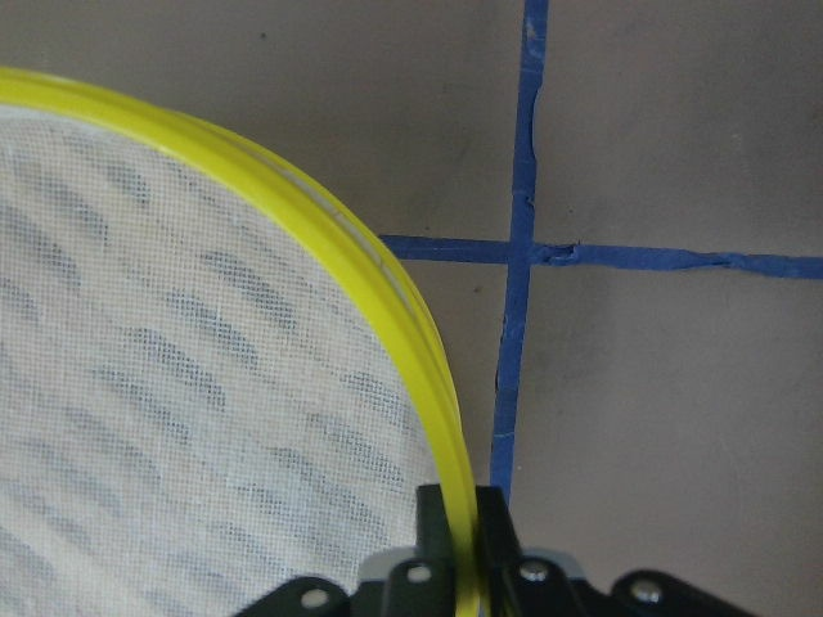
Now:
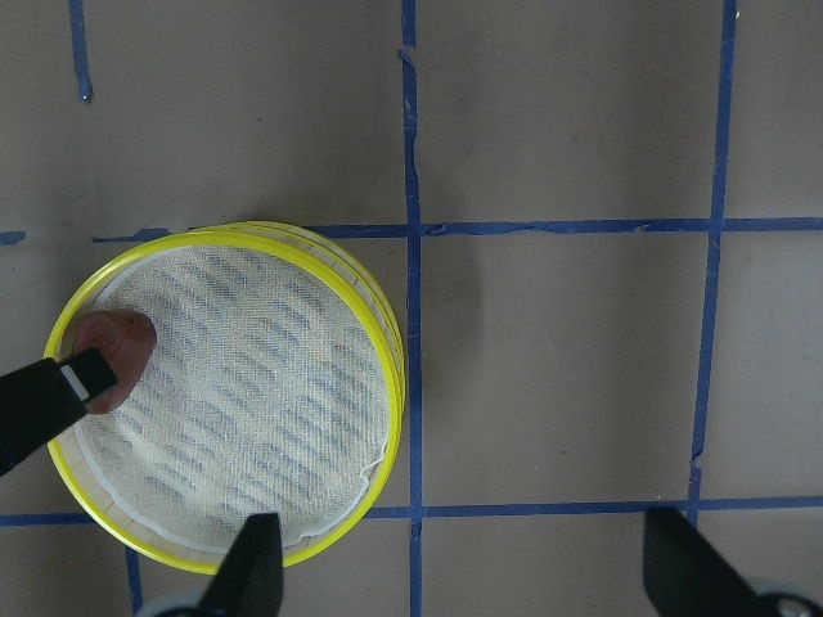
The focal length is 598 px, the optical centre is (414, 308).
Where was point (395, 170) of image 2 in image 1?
[498, 144]
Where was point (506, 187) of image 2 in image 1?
[688, 188]
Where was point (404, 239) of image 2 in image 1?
[503, 268]
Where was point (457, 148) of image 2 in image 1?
[610, 113]
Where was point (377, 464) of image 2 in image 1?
out of view
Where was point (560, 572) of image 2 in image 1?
out of view
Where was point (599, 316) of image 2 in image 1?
[821, 423]
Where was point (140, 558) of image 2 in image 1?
out of view
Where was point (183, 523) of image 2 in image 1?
out of view
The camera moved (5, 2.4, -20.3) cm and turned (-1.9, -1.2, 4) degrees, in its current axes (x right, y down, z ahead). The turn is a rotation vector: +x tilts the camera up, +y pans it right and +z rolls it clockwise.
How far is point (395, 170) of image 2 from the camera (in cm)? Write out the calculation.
In image 1: (498, 144)
Lens distortion: small
Without the rotation = (498, 144) rotated by (1.9, 1.2, -4) degrees = (499, 116)
Shift in x = 499 - 395 = 104 px
Pixels from centre = 499 - 414 = 85 px
Depth = (focal length × move right - pixels from centre × move ahead) / shift = (598 × 5 - 85 × (-20.3)) / 104 = (2990 - (-1725.5)) / 104 = 4715.5 / 104 = 45.3 cm
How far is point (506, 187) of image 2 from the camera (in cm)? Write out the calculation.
In image 1: (688, 188)
Lens distortion: small
Without the rotation = (688, 188) rotated by (1.9, 1.2, -4) degrees = (696, 146)
Shift in x = 696 - 506 = 190 px
Pixels from centre = 696 - 414 = 282 px
Depth = (focal length × move right - pixels from centre × move ahead) / shift = (598 × 5 - 282 × (-20.3)) / 190 = (2990 - (-5724.6)) / 190 = 8714.6 / 190 = 45.9 cm
